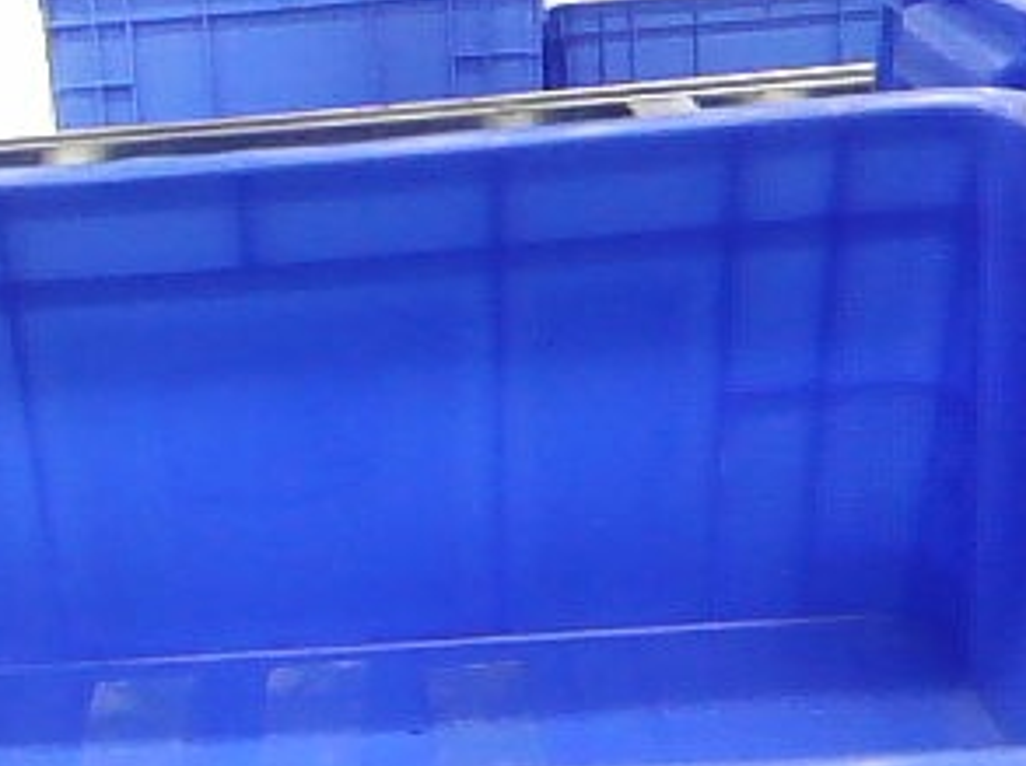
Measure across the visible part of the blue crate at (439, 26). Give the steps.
True size ≈ 39.5 cm
Edge pixels: (52, 60), (540, 19)
Size in pixels = √((540 − 52)² + (60 − 19)²) = 490 px
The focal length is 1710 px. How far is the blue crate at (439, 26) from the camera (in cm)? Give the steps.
Depth = focal length × true size / size in pixels = 1710 × 39.5 / 490 = 137.8 cm
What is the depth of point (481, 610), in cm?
52.7
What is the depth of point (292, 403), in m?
0.495
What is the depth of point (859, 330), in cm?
48.2
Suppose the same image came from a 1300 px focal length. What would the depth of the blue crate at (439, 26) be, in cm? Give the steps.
Depth = focal length × true size / size in pixels = 1300 × 39.5 / 490 = 104.8 cm
